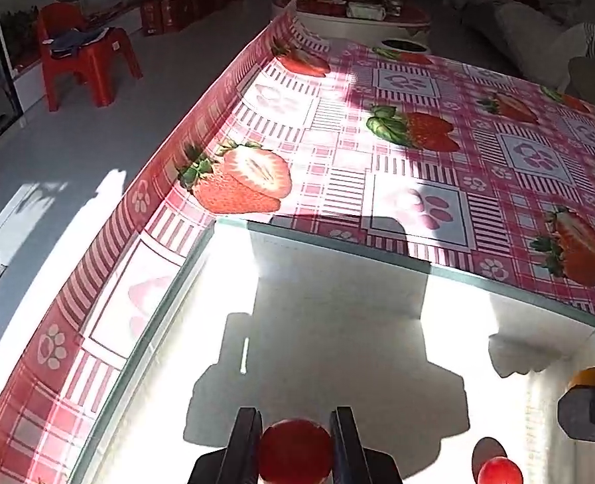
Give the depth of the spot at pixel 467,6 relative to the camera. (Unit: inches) 104.7
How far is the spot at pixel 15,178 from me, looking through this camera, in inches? 50.5
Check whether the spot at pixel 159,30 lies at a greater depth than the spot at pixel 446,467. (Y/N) Y
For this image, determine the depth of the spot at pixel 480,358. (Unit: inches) 7.1
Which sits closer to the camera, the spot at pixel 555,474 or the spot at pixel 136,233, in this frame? spot at pixel 555,474
